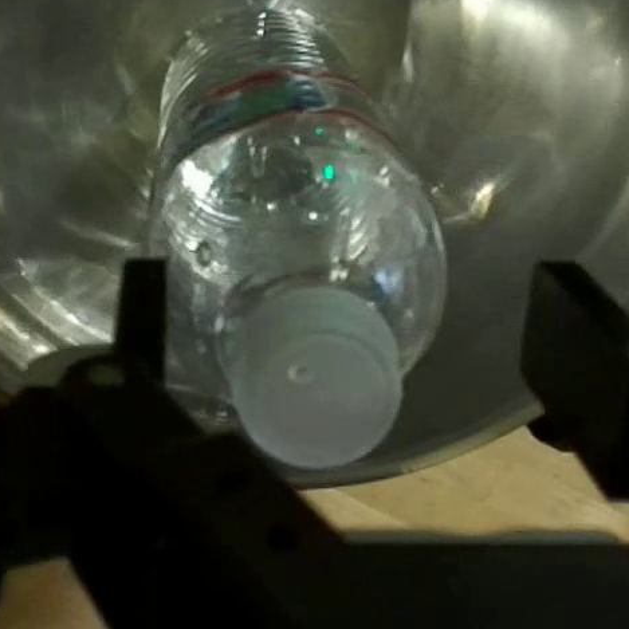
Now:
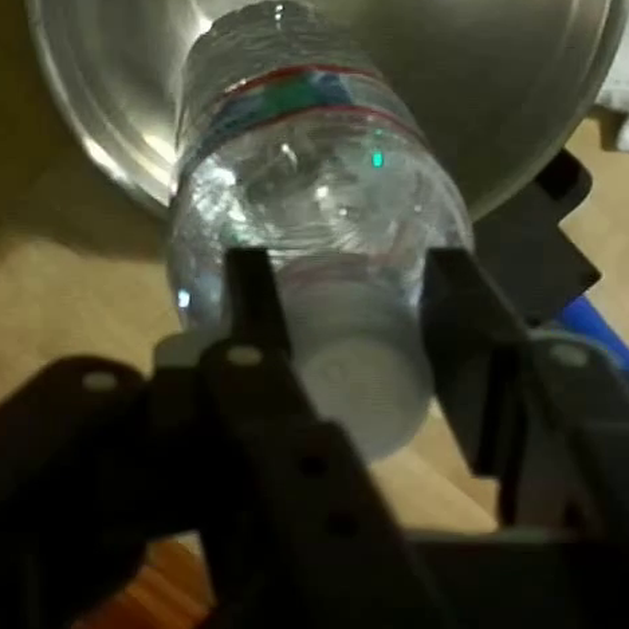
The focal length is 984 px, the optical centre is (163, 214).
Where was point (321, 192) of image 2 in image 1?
moved
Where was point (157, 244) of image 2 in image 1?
hidden
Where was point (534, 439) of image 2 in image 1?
on the gripper
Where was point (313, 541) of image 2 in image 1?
on the gripper
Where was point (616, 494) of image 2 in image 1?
on the gripper
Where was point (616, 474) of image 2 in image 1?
on the gripper
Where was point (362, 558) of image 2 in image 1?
on the gripper
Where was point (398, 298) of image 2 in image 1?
moved
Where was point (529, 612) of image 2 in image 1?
on the gripper
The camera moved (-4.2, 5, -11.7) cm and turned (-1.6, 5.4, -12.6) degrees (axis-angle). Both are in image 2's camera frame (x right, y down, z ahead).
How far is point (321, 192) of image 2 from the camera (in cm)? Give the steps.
In image 1: it moved, so can't triangulate
Estimated depth ≈ 18.5 cm
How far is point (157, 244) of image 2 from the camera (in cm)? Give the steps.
In image 1: hidden, so can't triangulate
Estimated depth ≈ 50.4 cm
